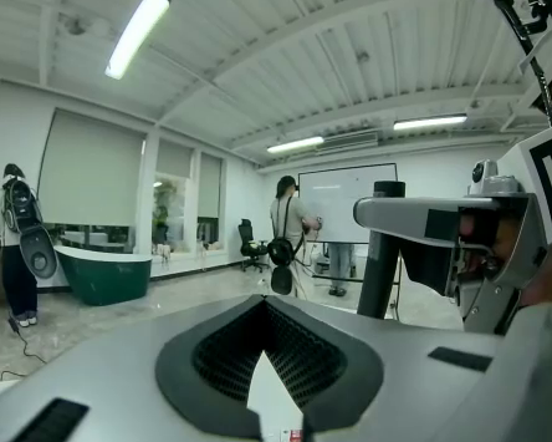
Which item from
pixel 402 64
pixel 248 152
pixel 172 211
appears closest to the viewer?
pixel 402 64

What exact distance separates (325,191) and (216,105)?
2135 mm

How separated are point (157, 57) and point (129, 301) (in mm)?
2922

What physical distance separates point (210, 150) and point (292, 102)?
82.03 inches

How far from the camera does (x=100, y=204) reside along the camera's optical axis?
2105mm

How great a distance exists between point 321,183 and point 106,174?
3123 mm

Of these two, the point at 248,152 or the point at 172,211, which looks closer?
the point at 172,211

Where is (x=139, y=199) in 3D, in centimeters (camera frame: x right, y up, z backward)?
(-220.0, 31.2, -258.8)

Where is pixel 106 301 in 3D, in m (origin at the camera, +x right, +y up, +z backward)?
(-1.922, -0.984, -1.612)

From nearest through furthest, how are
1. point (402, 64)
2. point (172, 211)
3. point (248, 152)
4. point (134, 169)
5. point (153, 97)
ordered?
1. point (402, 64)
2. point (153, 97)
3. point (134, 169)
4. point (172, 211)
5. point (248, 152)

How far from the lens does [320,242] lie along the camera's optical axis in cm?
227.1

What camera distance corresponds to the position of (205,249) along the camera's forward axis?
12.269 feet

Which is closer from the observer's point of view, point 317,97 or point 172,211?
point 317,97

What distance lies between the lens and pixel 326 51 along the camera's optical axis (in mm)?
1542

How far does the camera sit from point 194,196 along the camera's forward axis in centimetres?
347.5

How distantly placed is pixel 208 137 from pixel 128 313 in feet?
10.753

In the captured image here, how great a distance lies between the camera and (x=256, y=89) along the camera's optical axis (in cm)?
223.7

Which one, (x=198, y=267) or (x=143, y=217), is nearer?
(x=143, y=217)

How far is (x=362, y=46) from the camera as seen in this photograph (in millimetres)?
1437

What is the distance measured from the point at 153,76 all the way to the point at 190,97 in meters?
0.578

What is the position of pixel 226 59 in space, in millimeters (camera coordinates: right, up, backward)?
(-536, 1835, -1645)

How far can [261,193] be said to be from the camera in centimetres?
525.4

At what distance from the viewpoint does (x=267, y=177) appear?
5199mm
